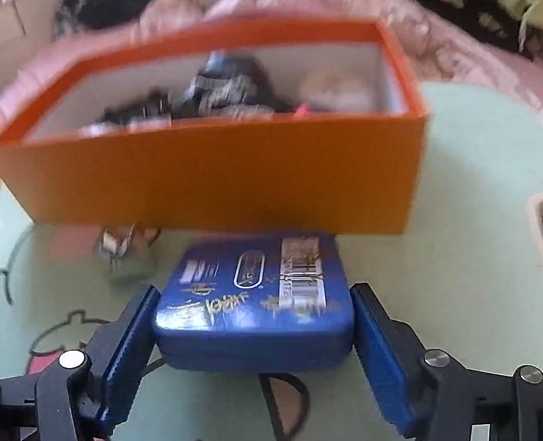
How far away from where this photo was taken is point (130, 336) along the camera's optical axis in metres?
0.086

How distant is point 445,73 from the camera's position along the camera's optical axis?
1.885 feet

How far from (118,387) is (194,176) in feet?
0.314

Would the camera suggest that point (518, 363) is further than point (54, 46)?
No

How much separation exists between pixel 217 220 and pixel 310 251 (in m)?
0.058

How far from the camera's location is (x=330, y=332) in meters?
0.096

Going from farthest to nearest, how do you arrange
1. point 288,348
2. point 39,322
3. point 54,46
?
point 54,46 > point 39,322 > point 288,348

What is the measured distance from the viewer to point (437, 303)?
0.135 m

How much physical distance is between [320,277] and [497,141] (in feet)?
0.593

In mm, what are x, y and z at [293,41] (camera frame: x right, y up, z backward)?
(16, 121, -211)

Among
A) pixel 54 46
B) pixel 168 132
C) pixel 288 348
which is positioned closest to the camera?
pixel 288 348

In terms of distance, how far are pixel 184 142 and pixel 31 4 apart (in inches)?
57.78

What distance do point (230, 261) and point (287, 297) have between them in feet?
0.095

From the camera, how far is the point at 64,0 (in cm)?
106.6

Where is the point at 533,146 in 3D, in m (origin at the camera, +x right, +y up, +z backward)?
(0.191, 0.050, -0.193)

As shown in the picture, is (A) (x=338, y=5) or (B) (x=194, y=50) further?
(A) (x=338, y=5)

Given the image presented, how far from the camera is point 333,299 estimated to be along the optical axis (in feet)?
0.349

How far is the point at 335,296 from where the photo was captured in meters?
0.107

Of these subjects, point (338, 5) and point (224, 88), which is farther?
point (338, 5)

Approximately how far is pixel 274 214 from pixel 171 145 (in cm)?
5.6

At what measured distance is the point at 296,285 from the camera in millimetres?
114

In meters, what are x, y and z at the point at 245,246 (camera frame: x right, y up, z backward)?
(-0.010, -0.010, -0.135)

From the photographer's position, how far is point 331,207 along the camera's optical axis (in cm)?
15.0
